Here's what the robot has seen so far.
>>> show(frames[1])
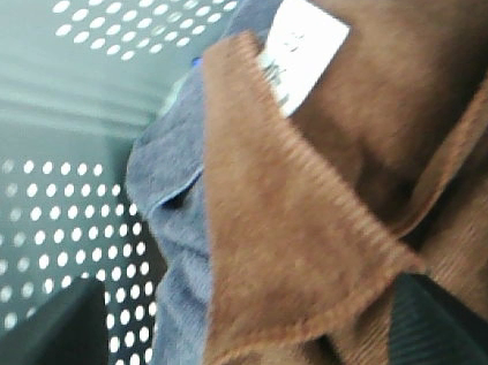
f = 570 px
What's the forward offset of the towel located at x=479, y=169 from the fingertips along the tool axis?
4.3 centimeters
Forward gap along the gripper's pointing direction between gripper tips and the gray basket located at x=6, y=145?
12.8 centimeters
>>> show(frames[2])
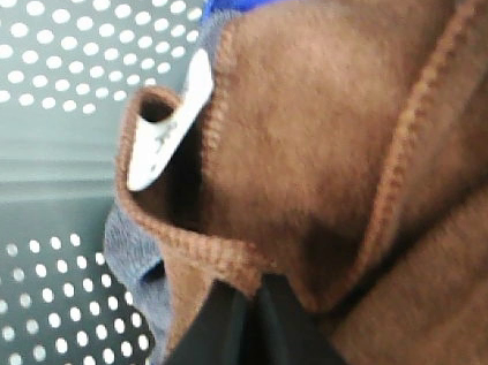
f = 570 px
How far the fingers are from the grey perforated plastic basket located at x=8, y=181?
15.5 centimeters
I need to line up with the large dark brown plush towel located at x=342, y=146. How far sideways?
2.3 centimeters right
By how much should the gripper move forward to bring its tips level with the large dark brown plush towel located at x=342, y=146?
2.5 centimeters
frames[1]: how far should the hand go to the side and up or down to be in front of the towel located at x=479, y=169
6.4 centimeters right, 1.6 centimeters up
